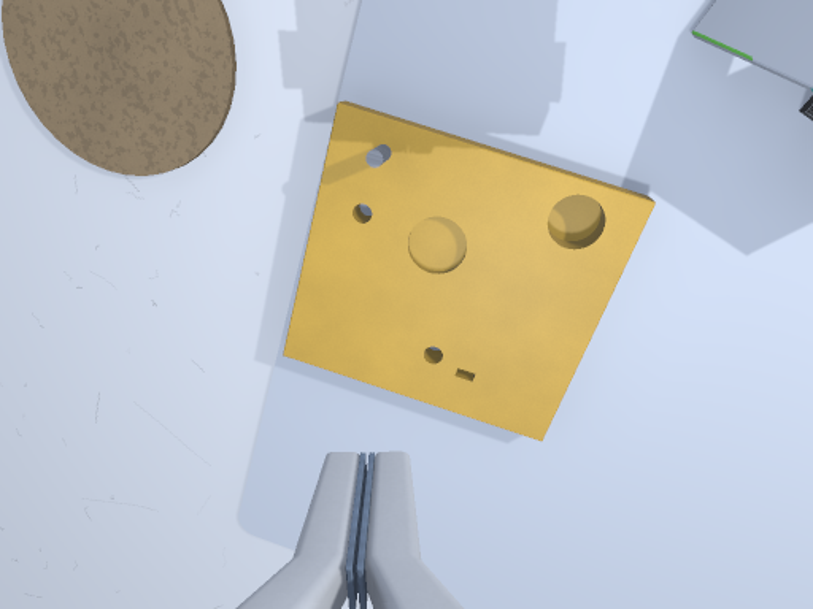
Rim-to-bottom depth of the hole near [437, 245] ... 0.4 cm
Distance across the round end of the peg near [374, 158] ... 0.7 cm
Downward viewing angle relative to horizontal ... 66 deg
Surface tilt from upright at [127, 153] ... 90 deg
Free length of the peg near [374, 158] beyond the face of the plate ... 1.7 cm
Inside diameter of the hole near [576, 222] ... 2.2 cm
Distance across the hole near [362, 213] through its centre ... 0.8 cm
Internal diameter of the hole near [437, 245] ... 2.5 cm
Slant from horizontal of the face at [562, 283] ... 0 deg
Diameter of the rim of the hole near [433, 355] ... 0.9 cm
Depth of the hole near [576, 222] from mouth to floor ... 1.2 cm
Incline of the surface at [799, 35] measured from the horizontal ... 46 deg
